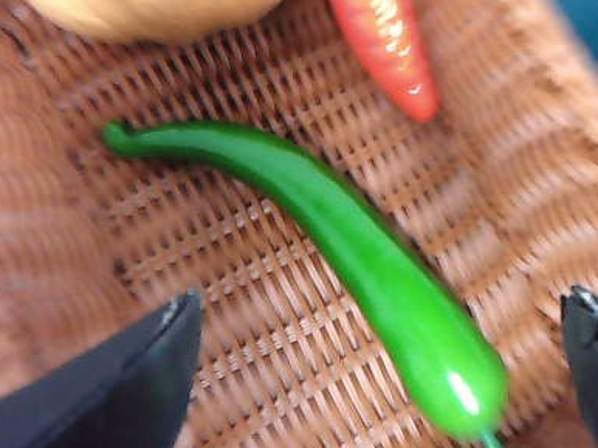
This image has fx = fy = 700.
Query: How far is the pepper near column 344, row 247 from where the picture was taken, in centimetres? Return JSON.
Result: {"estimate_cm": 23.4}
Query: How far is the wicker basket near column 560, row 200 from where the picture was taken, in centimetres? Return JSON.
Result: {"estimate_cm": 23.7}
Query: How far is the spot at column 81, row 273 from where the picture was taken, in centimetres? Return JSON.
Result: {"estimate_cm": 24.4}
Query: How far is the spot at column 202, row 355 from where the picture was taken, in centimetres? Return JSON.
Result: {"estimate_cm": 25.4}
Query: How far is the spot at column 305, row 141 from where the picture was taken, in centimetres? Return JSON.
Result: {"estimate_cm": 27.3}
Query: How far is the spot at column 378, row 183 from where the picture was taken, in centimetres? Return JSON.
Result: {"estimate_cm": 26.8}
